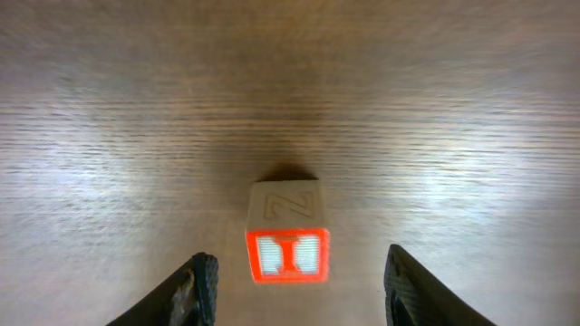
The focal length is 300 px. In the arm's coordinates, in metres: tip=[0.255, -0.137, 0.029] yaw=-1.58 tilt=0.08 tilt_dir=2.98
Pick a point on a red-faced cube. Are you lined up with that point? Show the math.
Red-faced cube: at (286, 234)
Going straight down, the gripper lands at: (288, 235)
Error right in the image ~ -0.001 m
Error up in the image ~ 0.001 m
Image right, in the arm's axes = (cos(yaw), sin(yaw)) = (cos(-1.58), sin(-1.58)) = (-0.009, -1.000)
Image up, in the arm's axes = (-sin(yaw), cos(yaw)) = (1.000, -0.009)
Move = error right * image right + error up * image up = -0.001 * (-0.009, -1.000) + 0.001 * (1.000, -0.009) = (0.001, 0.001) m
New position = tip + move = (0.255, -0.137) + (0.001, 0.001) = (0.256, -0.136) m
Length of the move = sqrt(0.001**2 + 0.001**2) = 0.001 m
Lined up (within 0.02 m)? 0.001 < 0.02, so yes
